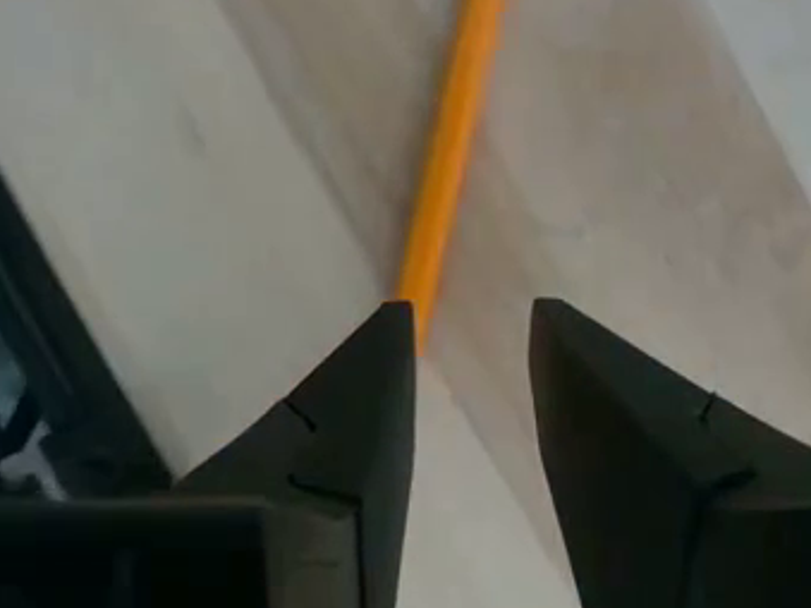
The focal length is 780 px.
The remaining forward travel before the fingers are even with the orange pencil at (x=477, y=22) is 1.7 in.
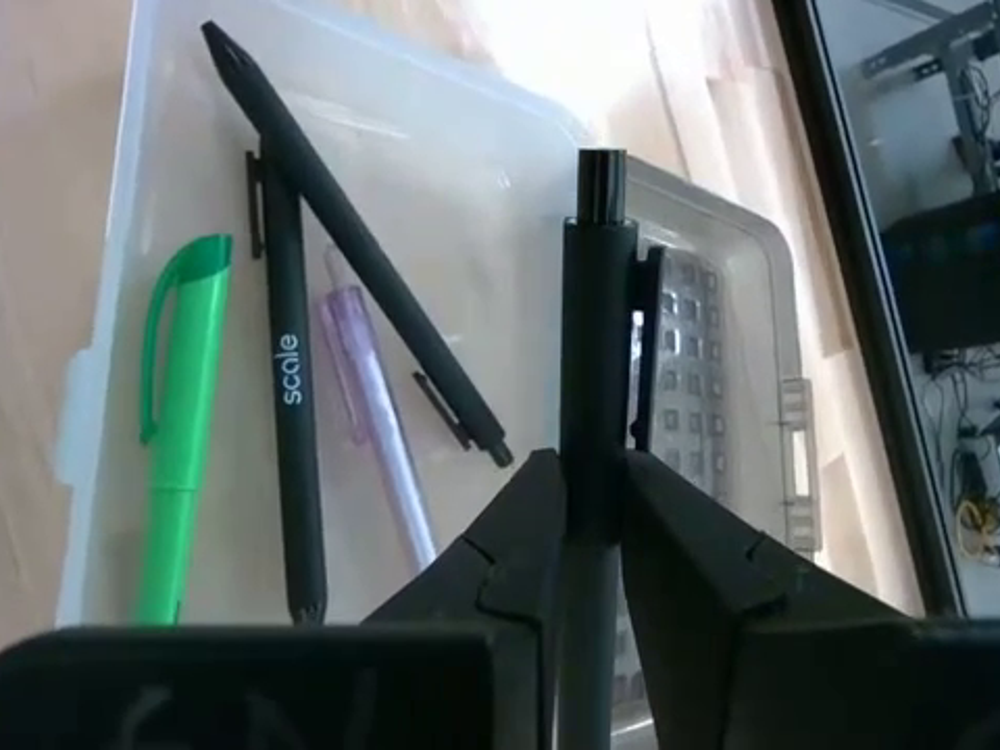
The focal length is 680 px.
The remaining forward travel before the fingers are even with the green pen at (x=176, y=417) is 1.9 in.
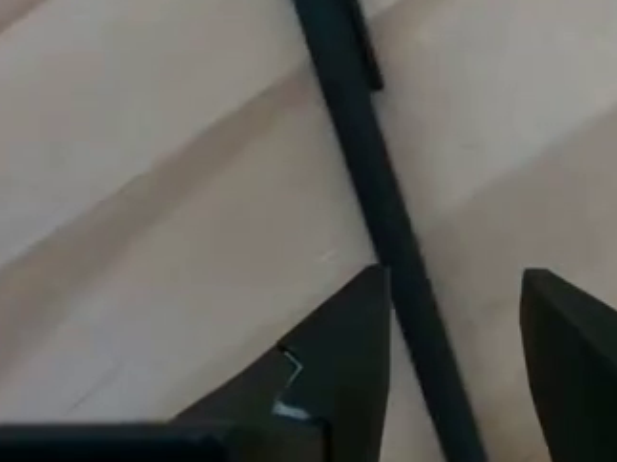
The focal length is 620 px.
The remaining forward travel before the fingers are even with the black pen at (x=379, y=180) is 1.7 in.
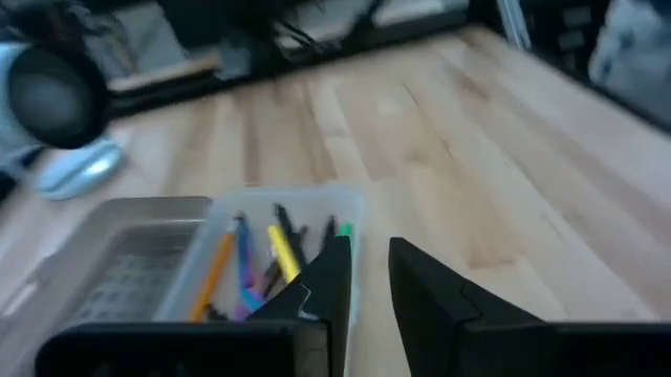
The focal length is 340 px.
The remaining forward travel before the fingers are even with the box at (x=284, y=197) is 9.4 in.
